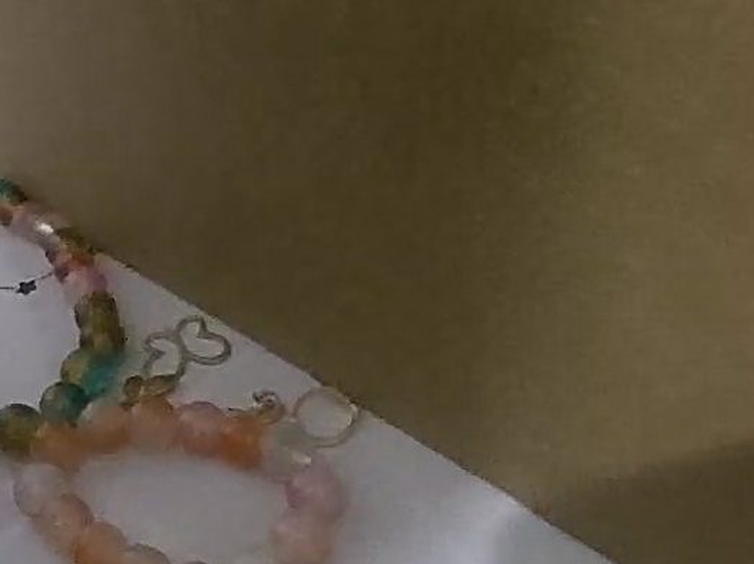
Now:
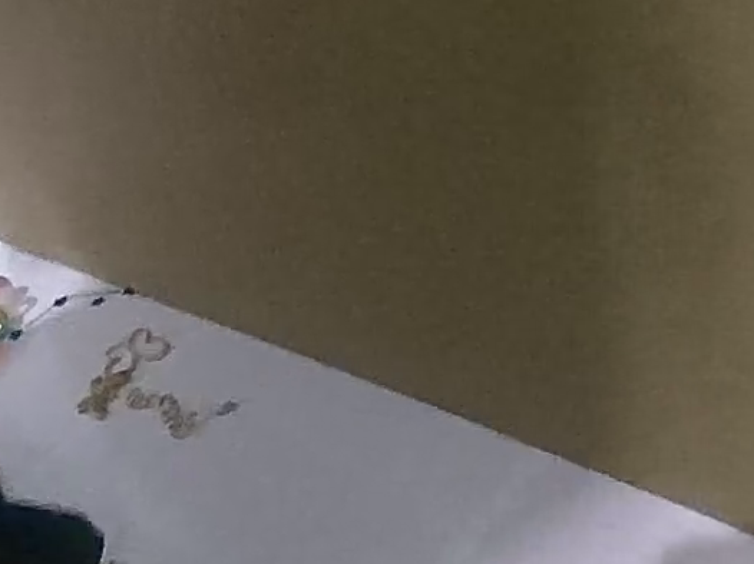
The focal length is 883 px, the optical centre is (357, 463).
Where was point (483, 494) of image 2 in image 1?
out of view
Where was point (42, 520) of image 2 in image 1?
moved
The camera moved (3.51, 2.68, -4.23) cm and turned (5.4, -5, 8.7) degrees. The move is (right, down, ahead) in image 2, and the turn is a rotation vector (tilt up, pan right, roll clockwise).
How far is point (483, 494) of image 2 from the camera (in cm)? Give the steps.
Same point in image 1: out of view, so can't triangulate
Estimated depth ≈ 16.8 cm
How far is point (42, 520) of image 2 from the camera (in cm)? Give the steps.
Same point in image 1: it moved, so can't triangulate
Estimated depth ≈ 16.3 cm
